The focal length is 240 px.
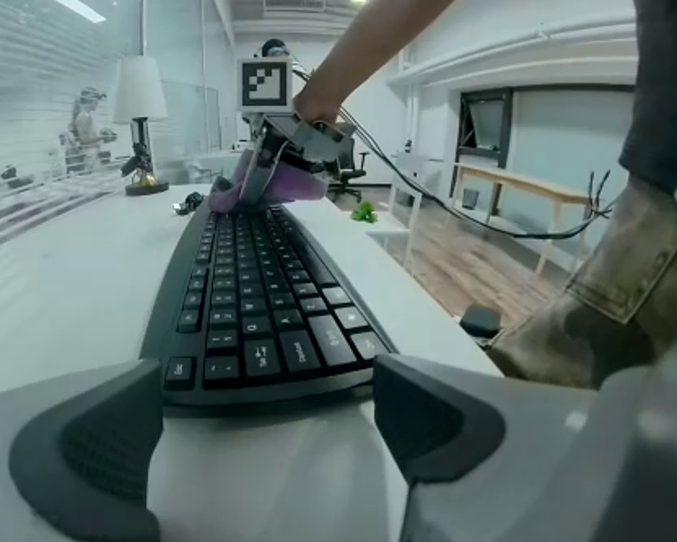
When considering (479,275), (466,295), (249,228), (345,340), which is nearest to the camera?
(345,340)

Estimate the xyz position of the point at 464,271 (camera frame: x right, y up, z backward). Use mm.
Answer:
(1075, -13, -2092)

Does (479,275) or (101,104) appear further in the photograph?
(479,275)

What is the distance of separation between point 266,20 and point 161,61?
3410 millimetres

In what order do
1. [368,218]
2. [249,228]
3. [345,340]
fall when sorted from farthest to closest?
[368,218] → [249,228] → [345,340]

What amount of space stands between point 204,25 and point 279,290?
2420 millimetres

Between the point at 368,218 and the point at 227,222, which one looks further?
the point at 368,218

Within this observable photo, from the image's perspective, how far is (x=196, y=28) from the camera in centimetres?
103.8

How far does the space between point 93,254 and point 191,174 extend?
4.574 ft

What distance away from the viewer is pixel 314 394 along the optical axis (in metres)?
0.108

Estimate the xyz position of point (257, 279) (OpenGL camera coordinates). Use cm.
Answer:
(-6.0, -0.7, -17.7)

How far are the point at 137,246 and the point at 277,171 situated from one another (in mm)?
219

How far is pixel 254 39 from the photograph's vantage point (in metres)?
2.714

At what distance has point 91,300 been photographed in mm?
147

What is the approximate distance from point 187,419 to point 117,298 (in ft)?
0.470

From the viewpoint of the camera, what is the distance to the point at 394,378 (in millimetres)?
77

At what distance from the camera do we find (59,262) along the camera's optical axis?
179 mm

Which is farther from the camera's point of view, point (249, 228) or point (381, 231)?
point (381, 231)

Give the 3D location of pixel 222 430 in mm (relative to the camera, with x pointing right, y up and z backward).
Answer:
(-49, -76, -96)

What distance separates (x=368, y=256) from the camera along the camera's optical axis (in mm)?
294

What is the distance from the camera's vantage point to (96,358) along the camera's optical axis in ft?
0.349

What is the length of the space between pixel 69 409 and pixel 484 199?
4.222 meters

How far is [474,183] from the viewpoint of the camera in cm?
353.1
